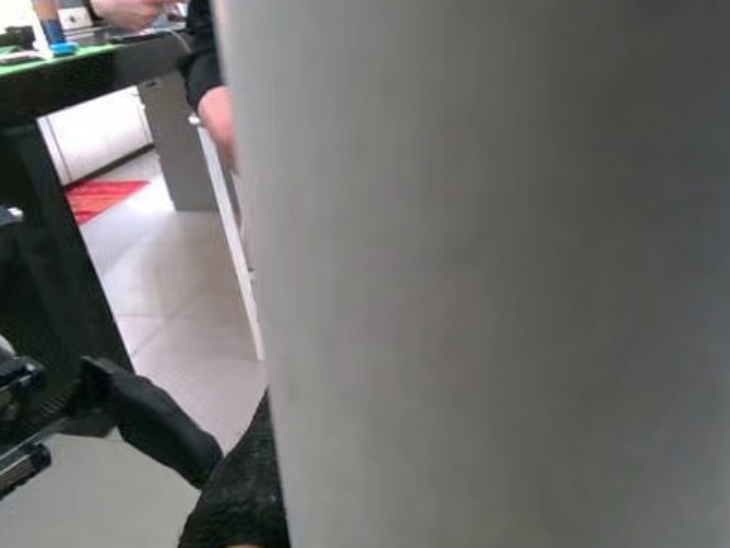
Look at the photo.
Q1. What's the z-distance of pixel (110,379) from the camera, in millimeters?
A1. 273 millimeters

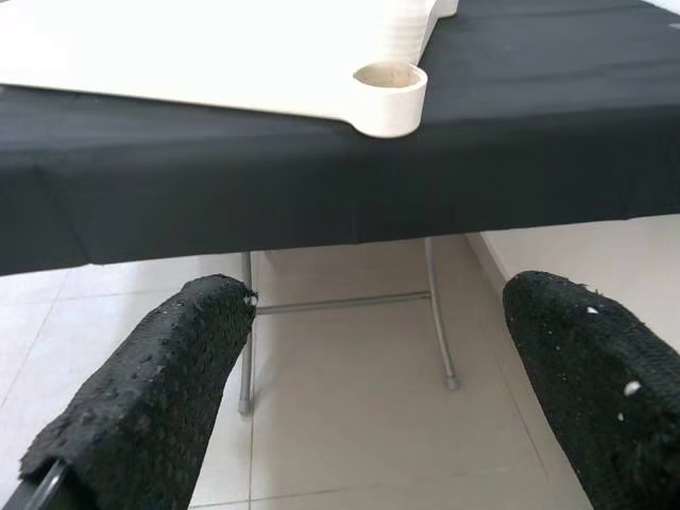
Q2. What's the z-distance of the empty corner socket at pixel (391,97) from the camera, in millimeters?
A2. 286 millimeters

